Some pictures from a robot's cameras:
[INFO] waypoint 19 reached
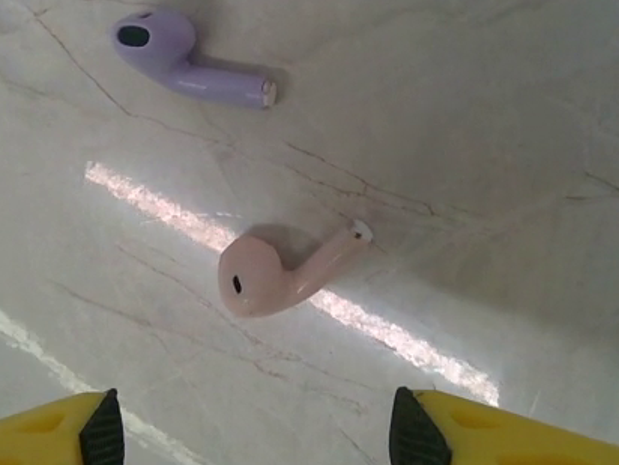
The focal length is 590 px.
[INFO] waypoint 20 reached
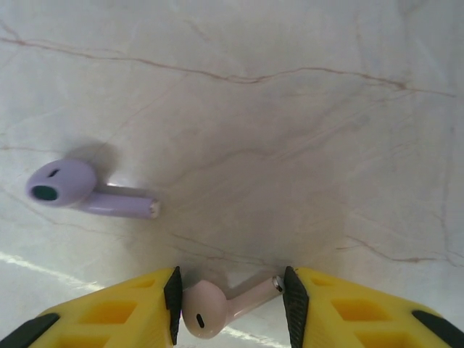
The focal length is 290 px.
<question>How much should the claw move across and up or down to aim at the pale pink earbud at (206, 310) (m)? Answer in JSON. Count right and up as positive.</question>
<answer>{"right_m": -0.008, "up_m": -0.002}</answer>
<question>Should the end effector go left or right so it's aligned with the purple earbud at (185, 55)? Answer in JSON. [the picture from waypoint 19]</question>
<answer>{"value": "left"}</answer>
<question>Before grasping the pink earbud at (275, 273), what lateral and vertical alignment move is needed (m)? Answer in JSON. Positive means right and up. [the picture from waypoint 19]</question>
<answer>{"right_m": 0.004, "up_m": 0.007}</answer>
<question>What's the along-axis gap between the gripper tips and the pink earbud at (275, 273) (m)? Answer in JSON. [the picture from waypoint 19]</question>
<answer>{"value_m": 0.032}</answer>
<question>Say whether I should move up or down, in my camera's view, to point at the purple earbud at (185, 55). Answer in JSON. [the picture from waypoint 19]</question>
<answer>{"value": "up"}</answer>
